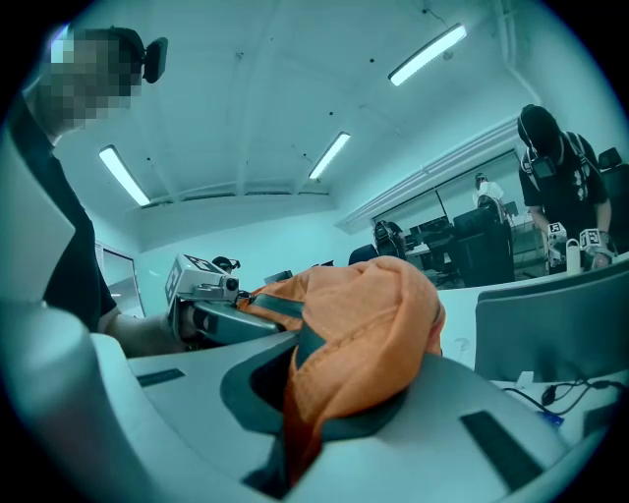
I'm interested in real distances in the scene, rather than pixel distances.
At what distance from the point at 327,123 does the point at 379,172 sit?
152.7 centimetres

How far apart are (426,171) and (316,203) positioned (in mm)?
2742

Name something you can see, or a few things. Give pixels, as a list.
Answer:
- backpack (370, 323)

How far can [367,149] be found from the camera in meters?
2.867

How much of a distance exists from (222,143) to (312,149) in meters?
1.707

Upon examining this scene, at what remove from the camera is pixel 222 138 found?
70.05 inches

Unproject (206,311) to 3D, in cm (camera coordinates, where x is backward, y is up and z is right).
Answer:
(-13.4, -6.3, -11.8)

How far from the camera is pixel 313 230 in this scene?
12.046 ft

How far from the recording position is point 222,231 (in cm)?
276.2

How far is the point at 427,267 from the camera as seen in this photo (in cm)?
303.0

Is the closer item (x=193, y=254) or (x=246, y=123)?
(x=246, y=123)

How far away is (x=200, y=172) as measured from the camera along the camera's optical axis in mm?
2234

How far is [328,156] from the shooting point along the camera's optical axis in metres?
2.280

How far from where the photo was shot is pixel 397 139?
2342mm

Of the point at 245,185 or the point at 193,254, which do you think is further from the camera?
the point at 245,185

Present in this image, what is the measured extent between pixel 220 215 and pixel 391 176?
3756mm

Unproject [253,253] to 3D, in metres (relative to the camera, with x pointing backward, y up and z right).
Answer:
(-2.883, 0.004, -1.282)

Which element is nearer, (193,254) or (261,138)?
(261,138)
